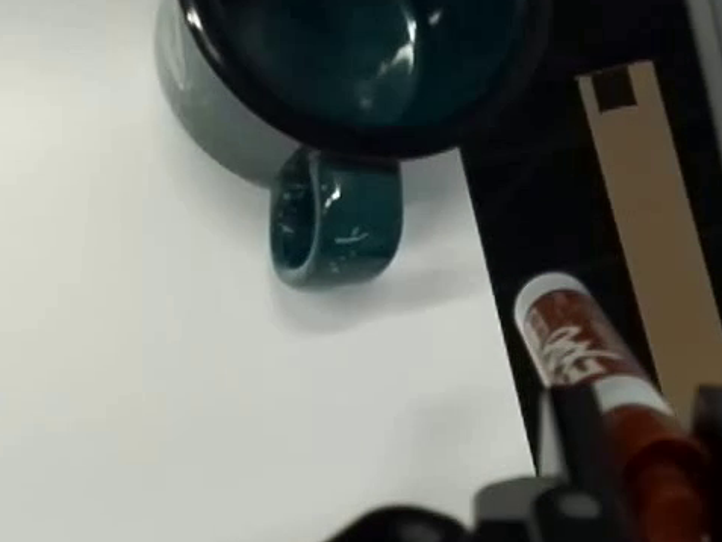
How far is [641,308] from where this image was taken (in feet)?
4.178

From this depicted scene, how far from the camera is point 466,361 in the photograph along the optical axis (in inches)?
15.64

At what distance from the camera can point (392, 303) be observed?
15.40 inches

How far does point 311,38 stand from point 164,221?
76 millimetres

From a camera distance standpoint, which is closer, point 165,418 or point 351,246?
point 351,246

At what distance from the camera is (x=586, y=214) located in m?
1.260

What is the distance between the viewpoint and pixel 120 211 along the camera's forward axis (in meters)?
0.367

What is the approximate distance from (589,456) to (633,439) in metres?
0.014

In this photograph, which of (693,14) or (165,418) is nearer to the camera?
(165,418)

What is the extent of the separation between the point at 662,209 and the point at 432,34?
0.976 metres

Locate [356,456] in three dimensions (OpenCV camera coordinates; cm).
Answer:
(-0.1, 6.4, 38.3)

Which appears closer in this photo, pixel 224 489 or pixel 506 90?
pixel 506 90

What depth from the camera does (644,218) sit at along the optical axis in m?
1.283

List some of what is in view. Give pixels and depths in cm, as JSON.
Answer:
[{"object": "tan strip", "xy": [662, 224], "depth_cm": 128.9}]

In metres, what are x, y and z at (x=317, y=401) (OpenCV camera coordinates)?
(-0.015, 0.045, 0.380)

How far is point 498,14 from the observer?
32.6 centimetres

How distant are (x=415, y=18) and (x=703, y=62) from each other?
102.8cm

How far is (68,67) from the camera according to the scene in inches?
14.42
